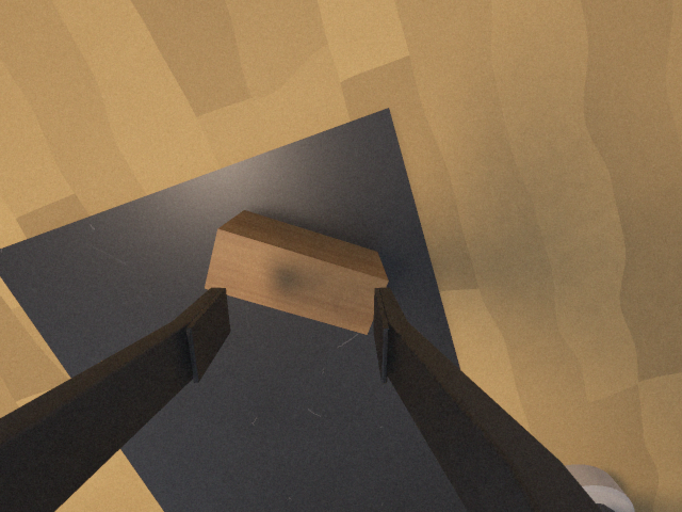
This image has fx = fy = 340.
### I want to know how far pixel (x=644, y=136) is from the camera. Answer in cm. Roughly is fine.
22 centimetres

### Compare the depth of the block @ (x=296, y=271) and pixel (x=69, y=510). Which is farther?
Pixel (x=69, y=510)

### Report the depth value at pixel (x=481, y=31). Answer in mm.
200 millimetres

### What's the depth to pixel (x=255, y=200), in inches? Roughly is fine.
9 inches

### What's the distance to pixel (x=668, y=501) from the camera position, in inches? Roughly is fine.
13 inches

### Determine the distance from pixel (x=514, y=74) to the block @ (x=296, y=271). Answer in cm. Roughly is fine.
18 centimetres

